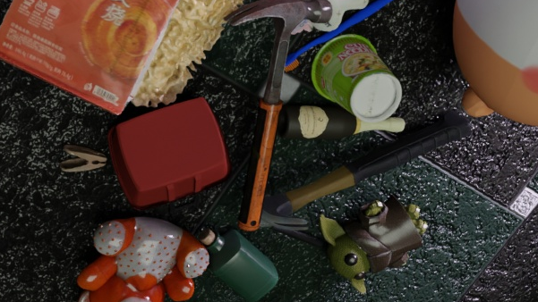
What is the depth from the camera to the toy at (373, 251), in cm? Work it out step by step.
Edges: (327, 254), (428, 228)
Physical size across the view ≈ 15.5 cm
Apparent size = sqrt((428 - 327)^2 + (254 - 228)^2) = 104 px
Focal length ≈ 820 px
Distance from the camera = focal length * physical size / apparent size = 820 * 15.5 / 104 = 122.2 cm
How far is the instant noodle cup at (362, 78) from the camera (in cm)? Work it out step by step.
Edges: (317, 51), (400, 101)
Physical size across the view ≈ 12.8 cm
Apparent size = sqrt((400 - 317)^2 + (101 - 51)^2) = 97 px
Distance from the camera = focal length * physical size / apparent size = 820 * 12.8 / 97 = 108.2 cm
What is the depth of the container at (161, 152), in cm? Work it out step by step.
Edges: (115, 171), (222, 134)
Physical size across the view ≈ 14.5 cm
Apparent size = sqrt((222 - 115)^2 + (171 - 134)^2) = 113 px
Distance from the camera = focal length * physical size / apparent size = 820 * 14.5 / 113 = 105.2 cm
